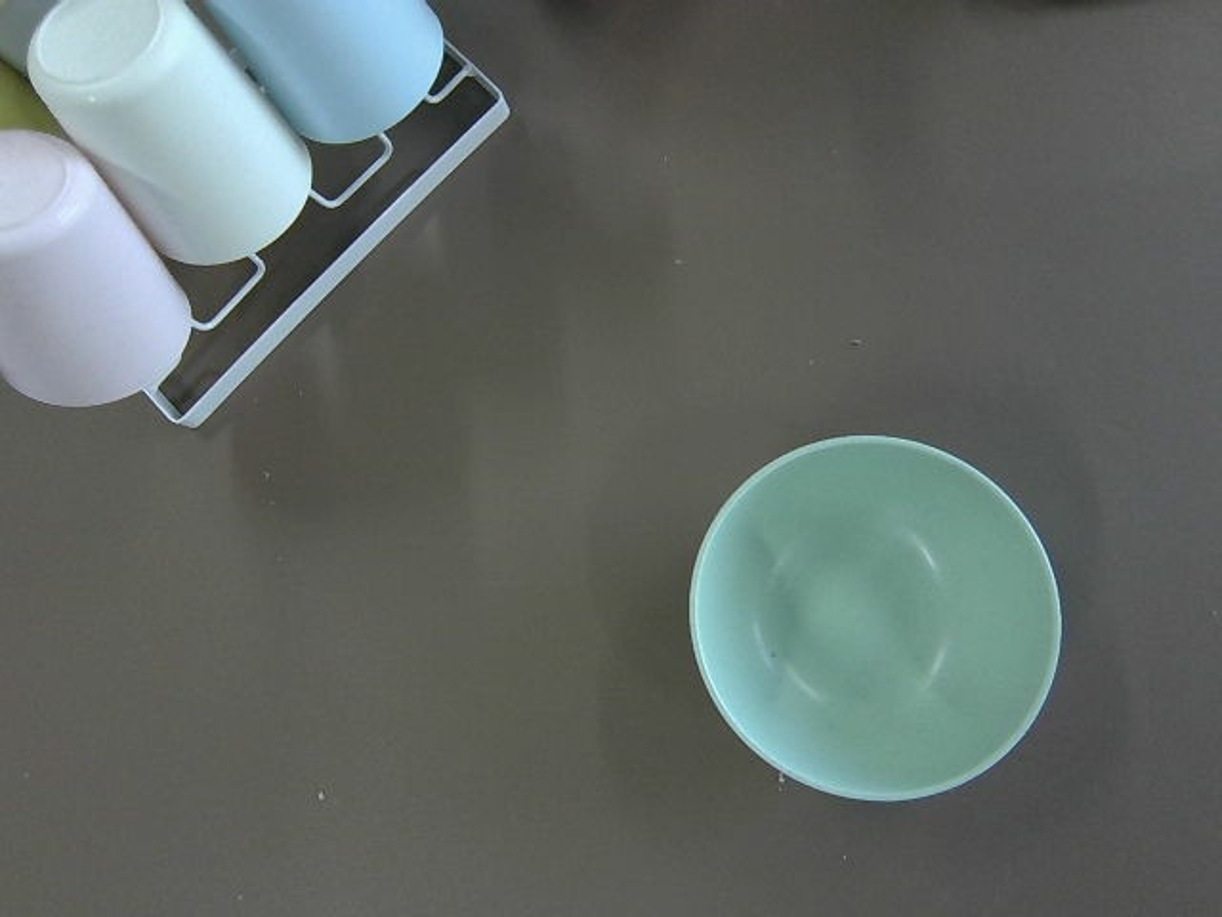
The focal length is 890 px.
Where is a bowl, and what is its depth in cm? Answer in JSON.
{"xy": [875, 612], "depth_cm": 38.1}
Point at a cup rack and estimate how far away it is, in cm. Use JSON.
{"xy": [350, 264], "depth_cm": 43.8}
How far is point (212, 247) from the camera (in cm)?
34.6
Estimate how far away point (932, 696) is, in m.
0.37
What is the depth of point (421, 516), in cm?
41.8
